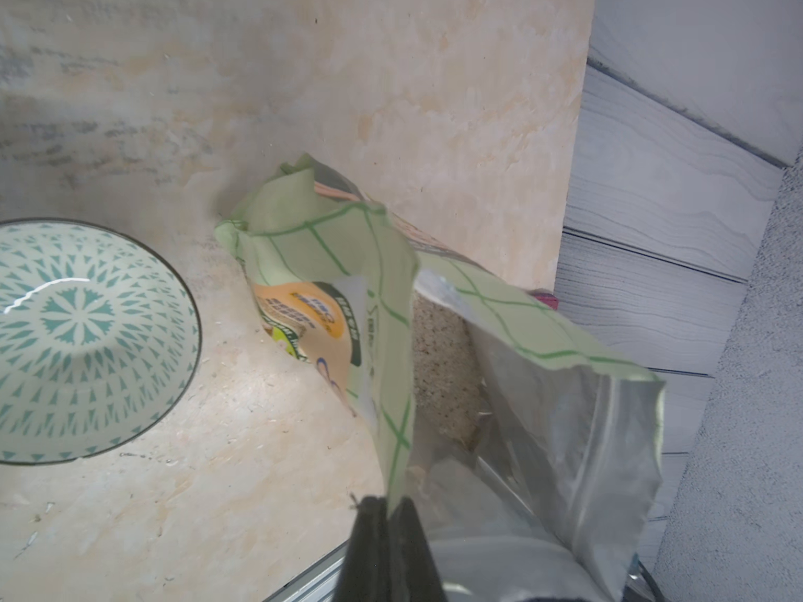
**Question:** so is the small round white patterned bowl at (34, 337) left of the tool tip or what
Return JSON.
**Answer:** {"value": true}

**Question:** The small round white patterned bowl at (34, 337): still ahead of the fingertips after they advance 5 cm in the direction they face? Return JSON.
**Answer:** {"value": true}

